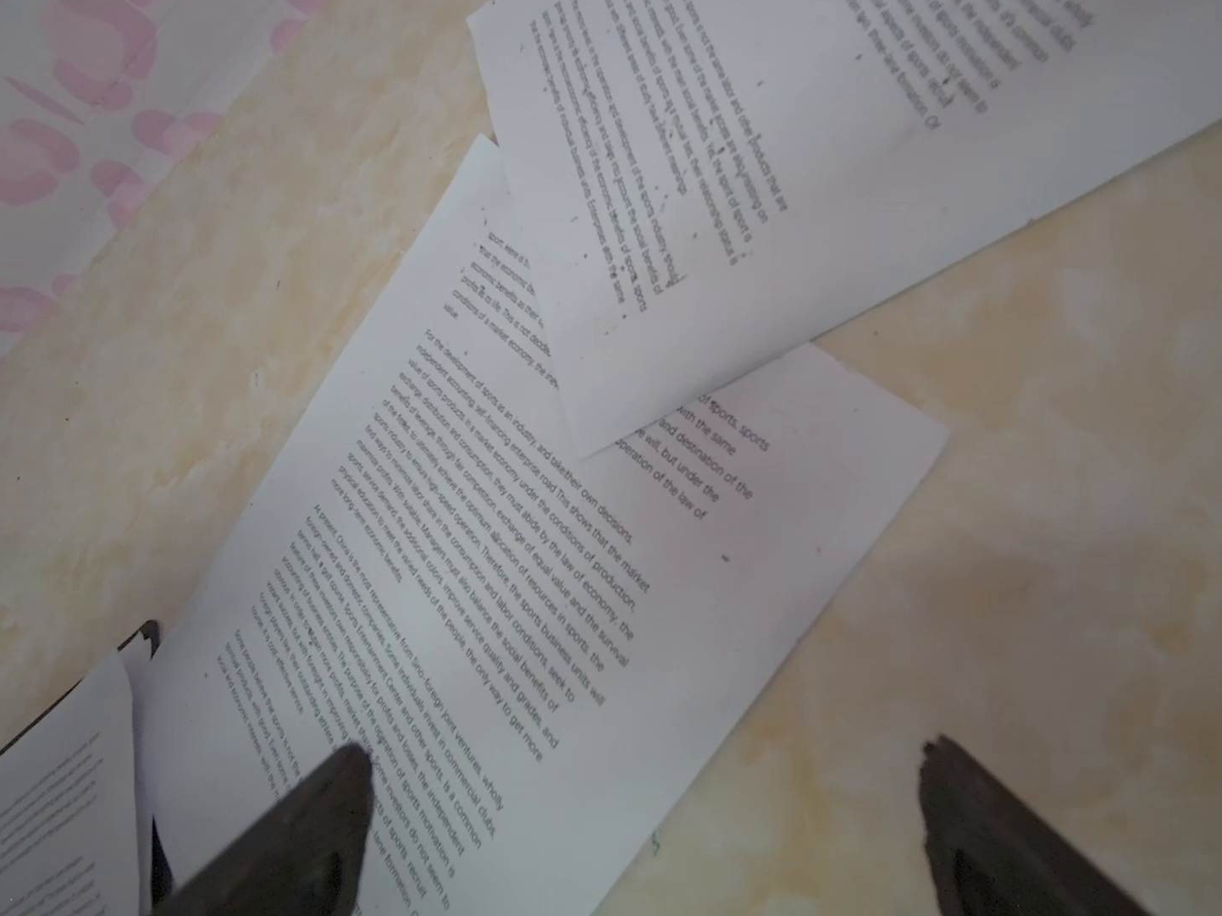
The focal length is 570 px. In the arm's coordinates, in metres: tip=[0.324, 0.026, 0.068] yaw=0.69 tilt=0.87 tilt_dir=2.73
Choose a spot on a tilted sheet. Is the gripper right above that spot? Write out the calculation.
Tilted sheet: pixel (537, 557)
Going straight down, the gripper lands at: (744, 723)
Error right in the image ~ -0.067 m
Error up in the image ~ 0.042 m
Image right, in the arm's axes = (cos(yaw), sin(yaw)) = (cos(0.69), sin(0.69)) = (0.771, 0.637)
Image up, in the arm's axes = (-sin(yaw), cos(yaw)) = (-0.637, 0.771)
Move = error right * image right + error up * image up = -0.067 * (0.771, 0.637) + 0.042 * (-0.637, 0.771) = (-0.078, -0.010) m
Goal = tip + move = (0.324, 0.026) + (-0.078, -0.010) = (0.246, 0.016) m
Distance to move = sqrt((-0.078)**2 + (-0.010)**2) = 0.079 m
Lined up (within 0.02 m)? 0.079 >= 0.02, so no
